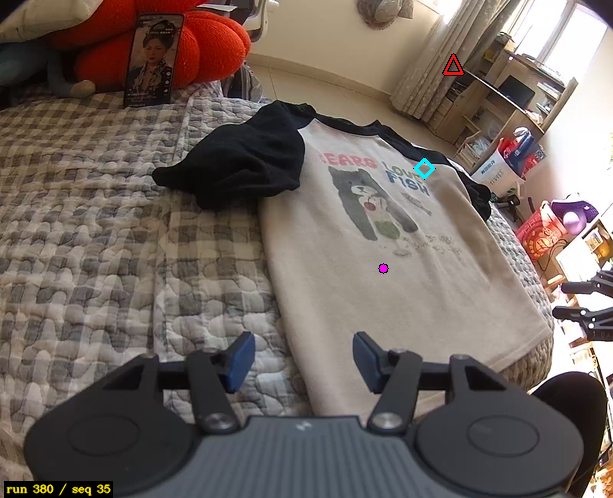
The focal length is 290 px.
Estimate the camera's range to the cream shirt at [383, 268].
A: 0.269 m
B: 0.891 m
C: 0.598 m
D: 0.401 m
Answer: A
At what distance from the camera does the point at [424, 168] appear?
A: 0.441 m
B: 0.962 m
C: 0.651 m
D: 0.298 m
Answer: A
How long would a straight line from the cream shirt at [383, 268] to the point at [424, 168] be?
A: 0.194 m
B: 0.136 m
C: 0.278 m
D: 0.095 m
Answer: C
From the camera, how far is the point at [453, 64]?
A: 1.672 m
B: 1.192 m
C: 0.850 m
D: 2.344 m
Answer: A
